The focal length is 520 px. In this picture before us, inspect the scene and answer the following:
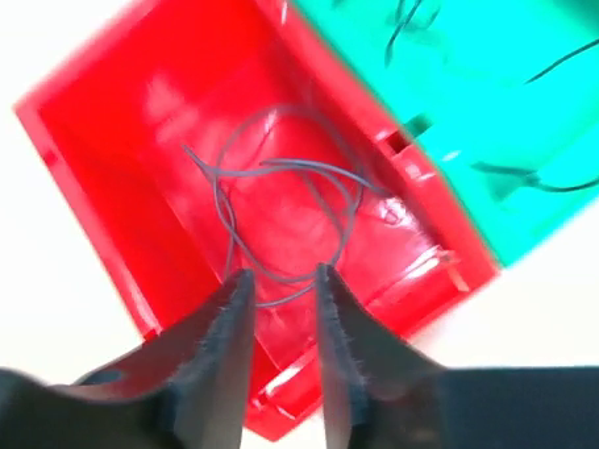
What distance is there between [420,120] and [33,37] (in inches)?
10.55

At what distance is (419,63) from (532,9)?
58mm

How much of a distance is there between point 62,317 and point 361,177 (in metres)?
0.183

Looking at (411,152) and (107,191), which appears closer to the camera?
(411,152)

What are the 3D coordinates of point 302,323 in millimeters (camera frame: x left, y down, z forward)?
(-1, 48, 253)

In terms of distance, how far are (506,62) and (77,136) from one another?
0.203 metres

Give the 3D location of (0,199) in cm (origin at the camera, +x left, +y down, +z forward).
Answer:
(18.1, -1.5, 31.3)

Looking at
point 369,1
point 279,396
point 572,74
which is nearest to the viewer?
point 279,396

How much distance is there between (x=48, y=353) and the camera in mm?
290

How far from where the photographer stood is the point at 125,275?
202 millimetres

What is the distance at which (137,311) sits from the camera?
20.0 cm

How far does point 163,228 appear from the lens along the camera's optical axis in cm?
25.4

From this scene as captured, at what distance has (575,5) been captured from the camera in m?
0.235

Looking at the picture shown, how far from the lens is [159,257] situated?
0.231 metres

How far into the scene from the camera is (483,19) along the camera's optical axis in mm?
248

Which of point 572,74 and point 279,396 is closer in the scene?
point 279,396

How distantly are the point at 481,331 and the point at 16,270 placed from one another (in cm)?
25.7

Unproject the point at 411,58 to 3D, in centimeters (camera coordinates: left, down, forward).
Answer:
(-5.5, -8.2, 25.5)

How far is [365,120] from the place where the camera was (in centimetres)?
17.9

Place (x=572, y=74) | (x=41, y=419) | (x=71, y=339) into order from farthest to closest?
(x=71, y=339) → (x=572, y=74) → (x=41, y=419)

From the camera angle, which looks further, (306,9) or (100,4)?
(100,4)

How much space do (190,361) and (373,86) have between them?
127 millimetres

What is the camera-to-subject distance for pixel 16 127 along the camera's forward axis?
0.318 m
